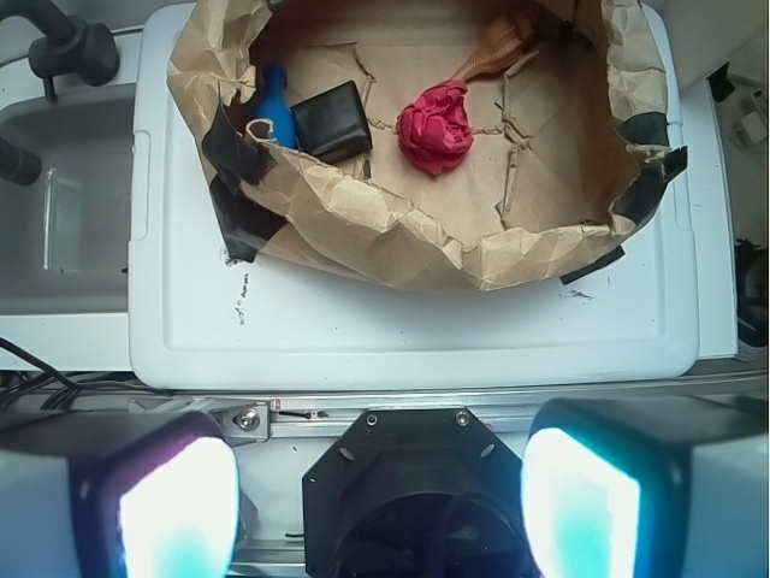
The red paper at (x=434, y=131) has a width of 1.9 inches.
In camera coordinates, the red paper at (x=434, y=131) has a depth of 9.7 inches.
